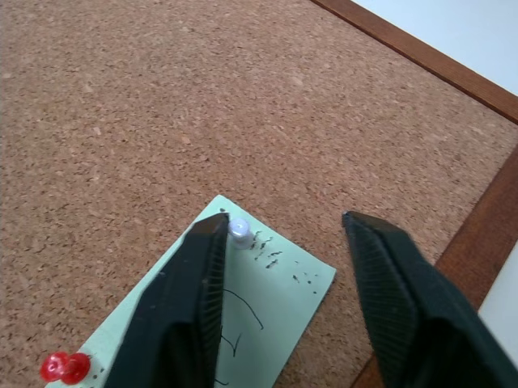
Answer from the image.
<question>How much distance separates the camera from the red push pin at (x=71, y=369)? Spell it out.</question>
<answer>three inches</answer>
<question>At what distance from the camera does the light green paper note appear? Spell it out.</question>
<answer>four inches</answer>
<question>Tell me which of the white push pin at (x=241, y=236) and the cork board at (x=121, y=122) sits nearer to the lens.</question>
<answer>the white push pin</answer>
